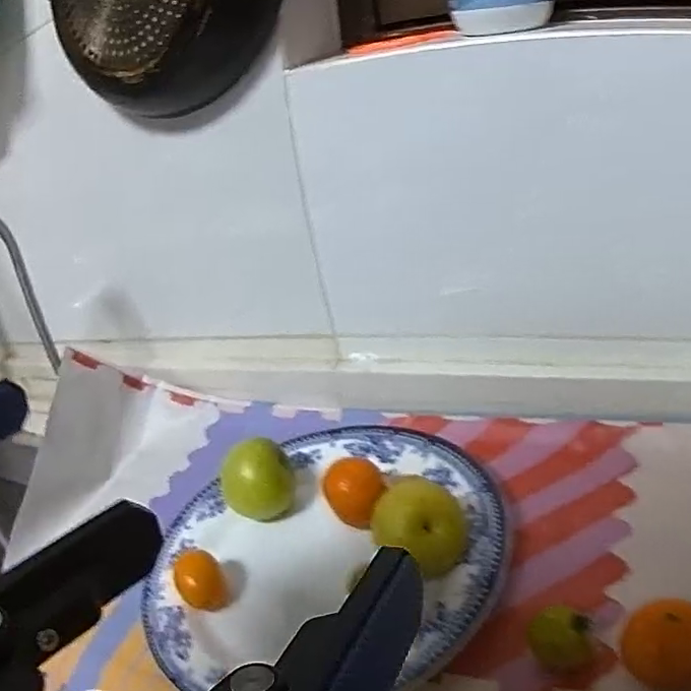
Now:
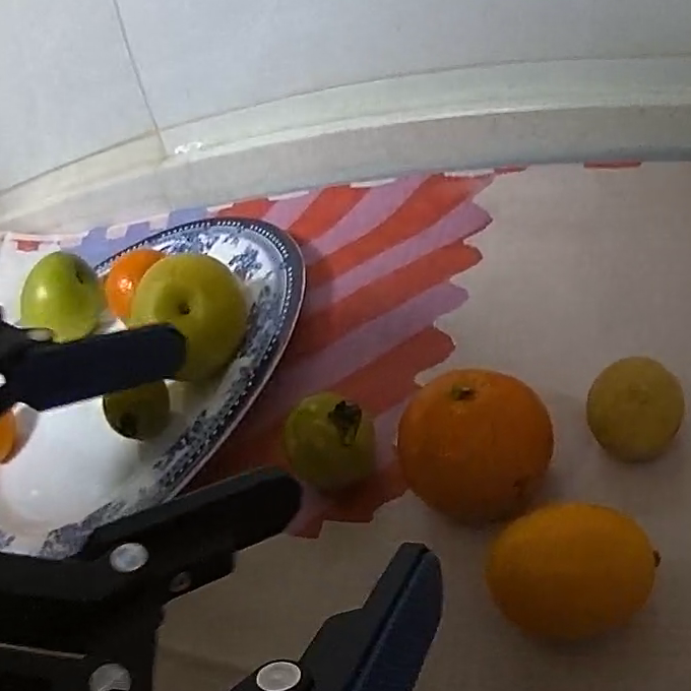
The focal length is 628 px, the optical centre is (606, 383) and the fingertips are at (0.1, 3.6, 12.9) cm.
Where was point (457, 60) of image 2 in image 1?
[614, 332]
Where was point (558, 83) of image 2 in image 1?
[690, 359]
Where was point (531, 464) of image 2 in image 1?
out of view
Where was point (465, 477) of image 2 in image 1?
[675, 668]
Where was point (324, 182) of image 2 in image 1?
[495, 412]
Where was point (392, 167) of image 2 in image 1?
[554, 409]
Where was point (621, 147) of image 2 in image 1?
out of view
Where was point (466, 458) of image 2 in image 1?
[677, 657]
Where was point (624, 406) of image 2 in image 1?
out of view
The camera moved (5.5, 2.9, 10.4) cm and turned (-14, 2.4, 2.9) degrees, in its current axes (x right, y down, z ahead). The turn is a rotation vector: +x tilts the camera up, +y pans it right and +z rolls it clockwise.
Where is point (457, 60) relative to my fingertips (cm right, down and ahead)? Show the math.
In image 1: (614, 332)
Lens distortion: too large to triangulate
Depth by eye ~ 26.2 cm
Right of the camera ~ -7.0 cm
Down from the camera ~ -15.2 cm
Offset = (right, down, depth) - fingertips = (-7.0, -15.2, 26.2) - (0.1, 3.6, 12.9) = (-7.1, -18.8, 13.3) cm
Would the fingertips close on that exact spot? no
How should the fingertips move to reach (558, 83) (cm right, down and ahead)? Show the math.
In image 1: (690, 359)
Lens distortion: too large to triangulate
Depth by eye ~ 26.5 cm
Right of the camera ~ -2.2 cm
Down from the camera ~ -13.8 cm
Offset = (right, down, depth) - fingertips = (-2.2, -13.8, 26.5) - (0.1, 3.6, 12.9) = (-2.3, -17.4, 13.6) cm
Would the fingertips close on that exact spot? no
